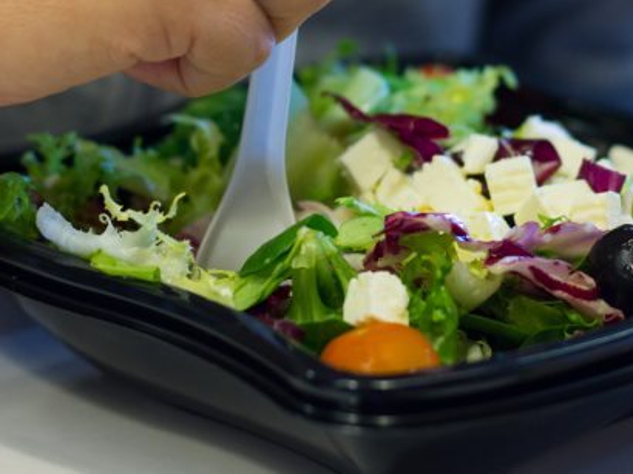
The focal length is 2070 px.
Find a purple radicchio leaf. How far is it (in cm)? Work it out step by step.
Position in the image: (559, 284)
Edges: (488, 261), (622, 314)
Apparent span = sqrt((622 - 488)^2 + (314 - 261)^2) = 144 px
Physical span: about 3.4 cm
Depth = focal length * physical span / apparent span = 2070 * 3.4 / 144 = 48.9 cm
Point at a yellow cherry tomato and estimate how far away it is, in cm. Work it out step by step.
Position in the image: (380, 349)
Edges: (321, 352), (434, 351)
Apparent span = sqrt((434 - 321)^2 + (352 - 351)^2) = 113 px
Physical span: about 2.5 cm
Depth = focal length * physical span / apparent span = 2070 * 2.5 / 113 = 45.8 cm
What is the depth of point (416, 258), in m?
0.49
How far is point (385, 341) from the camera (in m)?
0.45
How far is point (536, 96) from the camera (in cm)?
68.9
